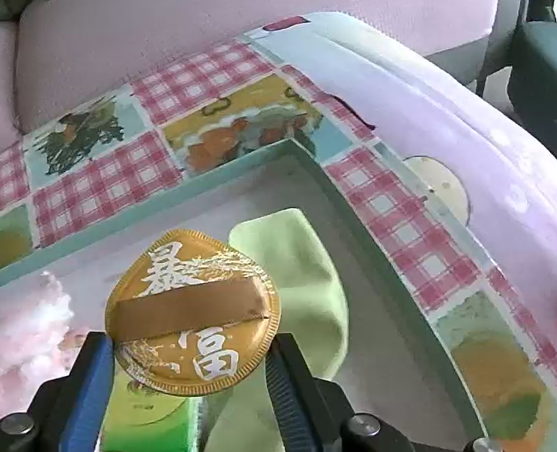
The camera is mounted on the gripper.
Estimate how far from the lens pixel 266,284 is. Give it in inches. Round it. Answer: 5 in
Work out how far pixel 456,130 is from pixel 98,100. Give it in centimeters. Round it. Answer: 33 cm
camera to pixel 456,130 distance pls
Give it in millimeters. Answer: 305 mm
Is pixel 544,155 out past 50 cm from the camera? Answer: No
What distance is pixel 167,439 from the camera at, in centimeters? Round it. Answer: 18 cm
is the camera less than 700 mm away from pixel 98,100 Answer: Yes
